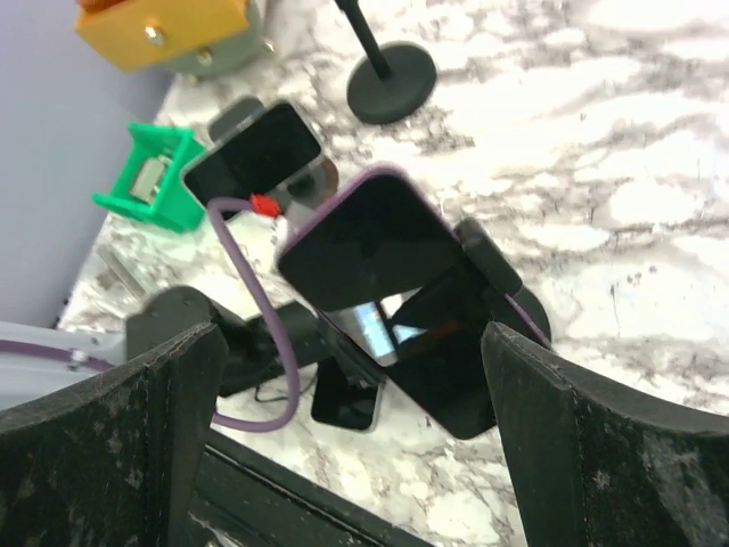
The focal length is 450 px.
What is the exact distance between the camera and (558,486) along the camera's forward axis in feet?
0.295

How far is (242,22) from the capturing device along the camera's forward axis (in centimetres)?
54.2

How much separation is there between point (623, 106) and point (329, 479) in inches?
17.83

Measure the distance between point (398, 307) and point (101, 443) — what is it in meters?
0.151

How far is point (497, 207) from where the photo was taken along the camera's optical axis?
1.448 ft

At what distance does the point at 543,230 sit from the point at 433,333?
24.5cm

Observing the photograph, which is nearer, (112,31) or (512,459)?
(512,459)

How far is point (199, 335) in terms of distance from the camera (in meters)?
0.130

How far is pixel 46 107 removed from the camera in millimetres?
646

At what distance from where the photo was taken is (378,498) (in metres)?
0.400

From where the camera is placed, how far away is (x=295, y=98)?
24.05 inches

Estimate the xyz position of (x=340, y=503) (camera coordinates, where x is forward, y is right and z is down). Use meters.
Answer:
(0.414, -0.026, 0.211)

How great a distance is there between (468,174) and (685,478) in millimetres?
438

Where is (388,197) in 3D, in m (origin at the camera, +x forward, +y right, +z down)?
(0.197, 0.009, -0.035)

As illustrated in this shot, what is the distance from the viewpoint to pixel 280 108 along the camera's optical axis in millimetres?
446

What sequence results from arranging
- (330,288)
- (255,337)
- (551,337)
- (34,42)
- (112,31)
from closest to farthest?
1. (330,288)
2. (255,337)
3. (551,337)
4. (112,31)
5. (34,42)

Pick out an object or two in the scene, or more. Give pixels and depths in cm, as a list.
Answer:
- phone [375,239]: 21.0 cm

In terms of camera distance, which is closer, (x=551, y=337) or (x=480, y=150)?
(x=551, y=337)
